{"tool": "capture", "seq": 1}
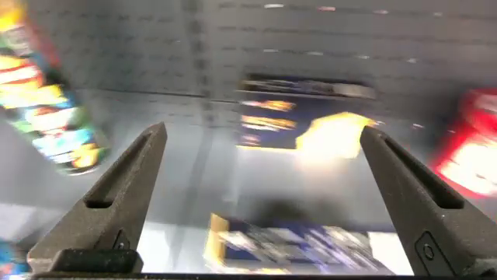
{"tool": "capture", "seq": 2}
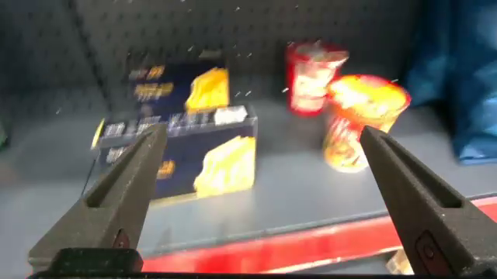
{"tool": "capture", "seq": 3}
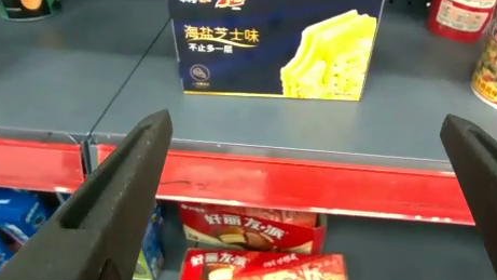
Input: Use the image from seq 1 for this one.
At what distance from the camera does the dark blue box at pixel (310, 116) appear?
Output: 0.312 m
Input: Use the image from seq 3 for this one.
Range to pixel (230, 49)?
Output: 0.279 m
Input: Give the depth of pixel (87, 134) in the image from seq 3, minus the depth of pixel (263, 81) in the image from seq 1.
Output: -0.043 m
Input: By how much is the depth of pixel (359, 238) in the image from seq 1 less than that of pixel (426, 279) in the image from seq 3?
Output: 0.414 m
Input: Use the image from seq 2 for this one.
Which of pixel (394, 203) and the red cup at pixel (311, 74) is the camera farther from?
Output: The red cup at pixel (311, 74)
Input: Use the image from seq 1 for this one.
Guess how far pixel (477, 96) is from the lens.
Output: 0.305 m
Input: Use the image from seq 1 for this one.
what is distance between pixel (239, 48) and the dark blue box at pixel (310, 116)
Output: 0.119 m
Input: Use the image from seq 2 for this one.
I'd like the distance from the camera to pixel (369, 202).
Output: 0.310 m
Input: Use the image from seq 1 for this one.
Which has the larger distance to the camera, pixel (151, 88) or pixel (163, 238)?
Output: Pixel (151, 88)
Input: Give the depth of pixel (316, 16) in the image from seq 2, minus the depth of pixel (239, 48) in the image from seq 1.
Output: 0.127 m
